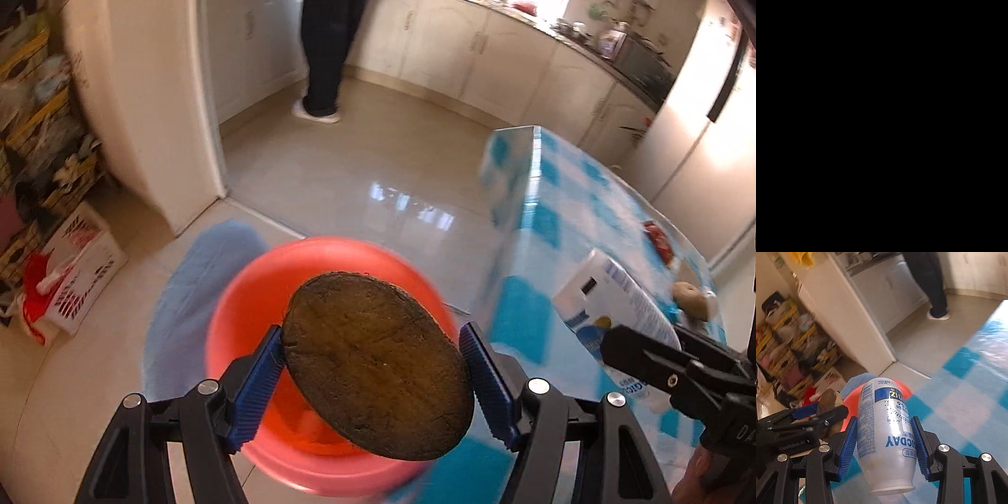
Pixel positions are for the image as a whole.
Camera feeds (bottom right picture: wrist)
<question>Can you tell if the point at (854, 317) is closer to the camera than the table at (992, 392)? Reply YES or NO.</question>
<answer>NO</answer>
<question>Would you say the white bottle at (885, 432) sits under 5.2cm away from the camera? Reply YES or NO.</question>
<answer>NO</answer>
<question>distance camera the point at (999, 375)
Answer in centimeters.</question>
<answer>12.9</answer>
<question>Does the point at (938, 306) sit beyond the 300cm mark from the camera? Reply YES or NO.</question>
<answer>NO</answer>
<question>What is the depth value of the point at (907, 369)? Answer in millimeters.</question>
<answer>1063</answer>
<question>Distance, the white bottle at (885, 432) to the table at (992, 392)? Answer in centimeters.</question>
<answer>12.0</answer>
